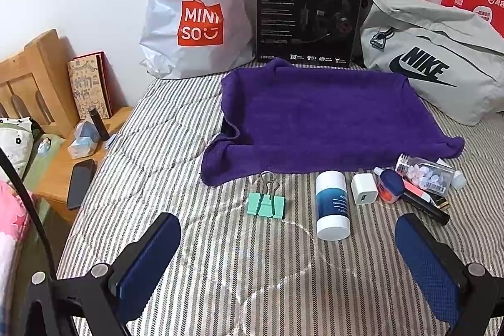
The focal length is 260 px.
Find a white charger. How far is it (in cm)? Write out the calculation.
Position in the image: (363, 188)
Edge pixels: (361, 173), (367, 204)
Size in the image = sqrt((367 - 361)^2 + (204 - 173)^2) = 32 px
Real size ≈ 3.9 cm
Distance from the camera = focal length * real size / size in the image = 260 * 3.9 / 32 = 31.7 cm
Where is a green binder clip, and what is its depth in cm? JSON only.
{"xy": [266, 203], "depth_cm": 28.7}
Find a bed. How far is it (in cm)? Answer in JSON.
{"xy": [251, 290], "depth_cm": 22.1}
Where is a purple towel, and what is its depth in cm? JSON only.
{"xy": [317, 111], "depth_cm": 42.5}
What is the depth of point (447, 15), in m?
0.392
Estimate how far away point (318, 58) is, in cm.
54.3
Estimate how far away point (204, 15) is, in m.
0.391
